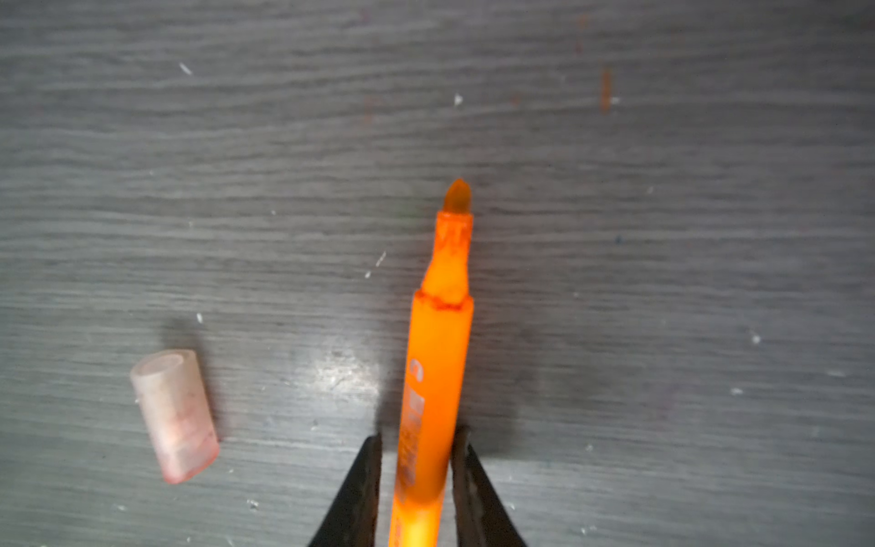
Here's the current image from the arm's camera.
From one end to the other, the translucent pink cap is roughly 3.8 cm.
From the lens, the orange plastic marker at pixel (442, 312) is about 7.0 cm away.
